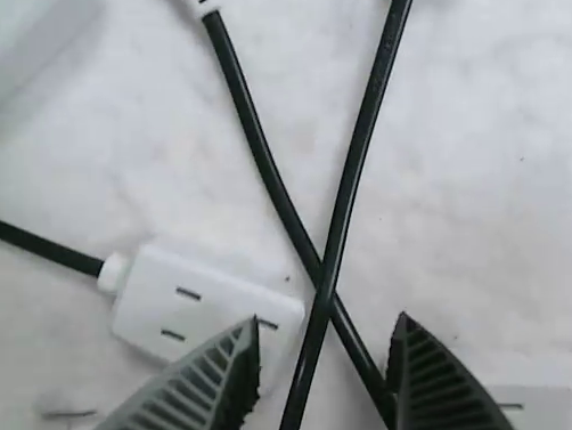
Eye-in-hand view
Q1. How far from the camera would you say the white rectangular outlet socket at column 187, row 300 is? Answer in a sentence.
A1. Its depth is about 13.0 cm.

Q2. Give the 3D distance separating the point at column 335, row 215 and the white rectangular outlet socket at column 187, row 300. Tell me briefly.
A2. Close to 4.3 cm.

Q3. Check whether the distance from the camera to the point at column 243, row 319 is below 26 cm.
A3. Yes.

Q4. Distance of the point at column 115, row 164 from the lens? Answer in a sentence.
A4. That's 13.2 cm.

Q5. Where along the depth axis is the point at column 364, row 421, counting from the camera? Tell me briefly.
A5. 14.3 cm.

Q6. What depth does the camera see the point at column 542, row 222 at? Tell me briefly.
A6. Approximately 13.1 cm.

Q7. Determine whether the point at column 335, row 215 is located at a distance greater than 22 cm from the camera.
A7. No.

